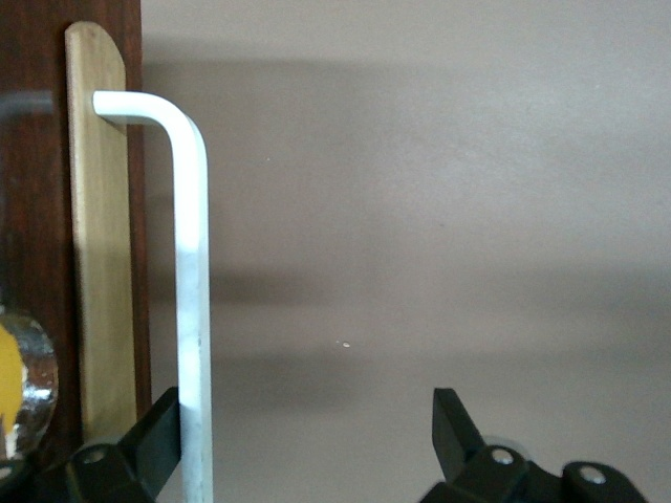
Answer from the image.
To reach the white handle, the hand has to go left.
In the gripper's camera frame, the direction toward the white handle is up.
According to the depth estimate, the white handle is 13cm from the camera.
